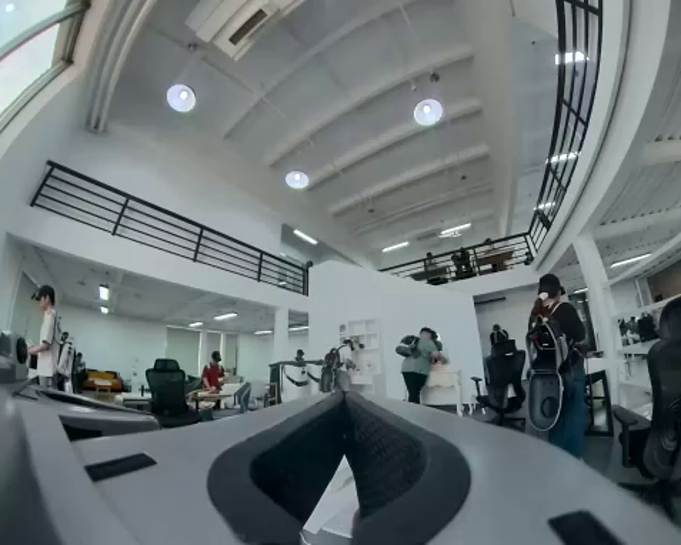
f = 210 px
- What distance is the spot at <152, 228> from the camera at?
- About 307 cm.
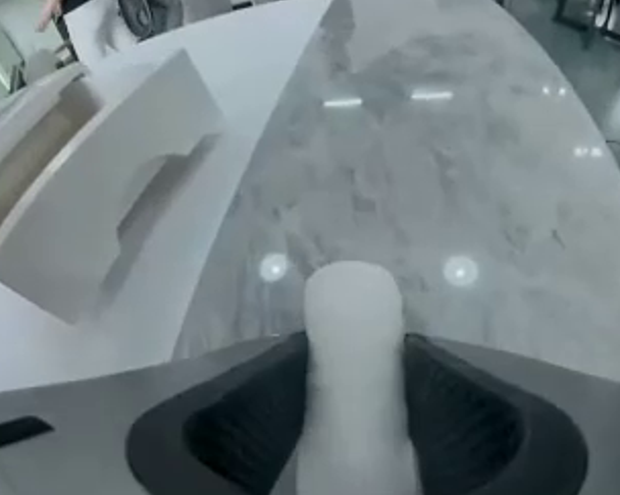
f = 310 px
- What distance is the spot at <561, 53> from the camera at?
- About 103 cm.
